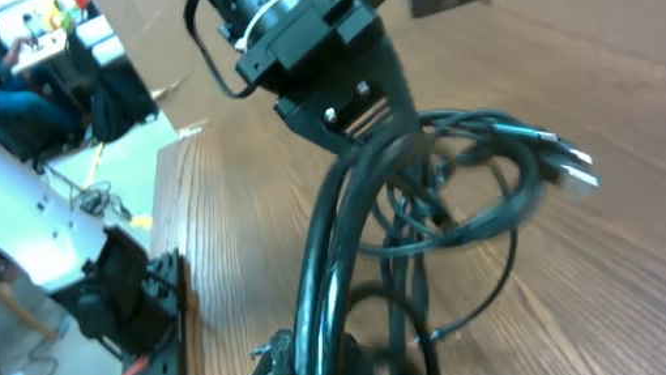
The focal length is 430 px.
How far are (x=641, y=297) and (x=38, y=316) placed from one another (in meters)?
2.25

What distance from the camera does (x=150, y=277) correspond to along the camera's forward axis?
0.55m

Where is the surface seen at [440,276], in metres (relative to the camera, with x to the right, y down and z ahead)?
(0.117, 0.097, 0.460)

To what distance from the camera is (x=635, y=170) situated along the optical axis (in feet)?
1.58

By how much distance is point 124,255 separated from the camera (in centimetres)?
42.4

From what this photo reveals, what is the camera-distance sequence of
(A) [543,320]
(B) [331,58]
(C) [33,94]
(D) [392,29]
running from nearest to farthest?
1. (B) [331,58]
2. (A) [543,320]
3. (D) [392,29]
4. (C) [33,94]

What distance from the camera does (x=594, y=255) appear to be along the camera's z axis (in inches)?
16.53

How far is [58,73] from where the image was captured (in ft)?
10.35

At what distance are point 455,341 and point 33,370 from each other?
1.92 m

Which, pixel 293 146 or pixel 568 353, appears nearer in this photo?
pixel 568 353

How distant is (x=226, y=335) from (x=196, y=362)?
44mm

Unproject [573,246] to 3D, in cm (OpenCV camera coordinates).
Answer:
(24.7, 6.0, 43.5)

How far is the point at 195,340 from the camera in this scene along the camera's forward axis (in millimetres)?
500

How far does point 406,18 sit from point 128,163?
96.49 inches

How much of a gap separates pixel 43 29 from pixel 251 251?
3.42 metres

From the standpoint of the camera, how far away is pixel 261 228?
62.0 centimetres

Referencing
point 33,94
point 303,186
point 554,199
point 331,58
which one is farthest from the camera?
point 33,94

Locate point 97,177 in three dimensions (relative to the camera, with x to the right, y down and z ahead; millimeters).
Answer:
(-1607, -71, 2853)

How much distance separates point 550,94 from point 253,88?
57.6 cm

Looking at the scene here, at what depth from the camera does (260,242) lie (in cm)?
59.6

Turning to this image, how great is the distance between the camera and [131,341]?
0.45 m

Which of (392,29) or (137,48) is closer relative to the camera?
(137,48)

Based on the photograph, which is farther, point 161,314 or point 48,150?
point 48,150
